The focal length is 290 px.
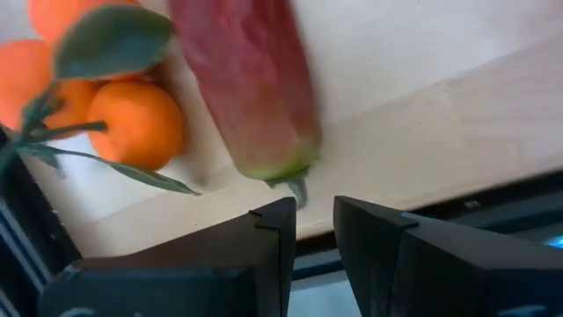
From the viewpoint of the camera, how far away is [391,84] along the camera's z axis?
0.12m

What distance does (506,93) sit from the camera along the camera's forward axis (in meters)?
0.11

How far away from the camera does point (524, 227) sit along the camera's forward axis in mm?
125

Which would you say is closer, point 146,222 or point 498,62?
point 498,62

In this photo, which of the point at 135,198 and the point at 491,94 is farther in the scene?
the point at 135,198

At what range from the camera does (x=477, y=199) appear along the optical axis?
0.13 metres

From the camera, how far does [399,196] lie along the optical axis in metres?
0.14

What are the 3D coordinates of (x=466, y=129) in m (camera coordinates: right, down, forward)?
(0.077, -0.013, 0.119)

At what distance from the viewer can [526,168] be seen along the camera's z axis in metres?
0.12

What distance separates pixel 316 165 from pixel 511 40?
0.09m

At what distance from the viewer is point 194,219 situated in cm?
18.9

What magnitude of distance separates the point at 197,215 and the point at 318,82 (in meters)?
0.12

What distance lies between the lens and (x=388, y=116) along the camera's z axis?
0.13 m

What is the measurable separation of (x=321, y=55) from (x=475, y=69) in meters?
0.06

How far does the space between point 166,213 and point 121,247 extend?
61mm

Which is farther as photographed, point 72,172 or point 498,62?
point 72,172

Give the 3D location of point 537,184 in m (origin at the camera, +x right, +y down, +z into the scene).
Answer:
(0.106, 0.010, 0.118)

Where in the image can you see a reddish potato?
(251, 84)
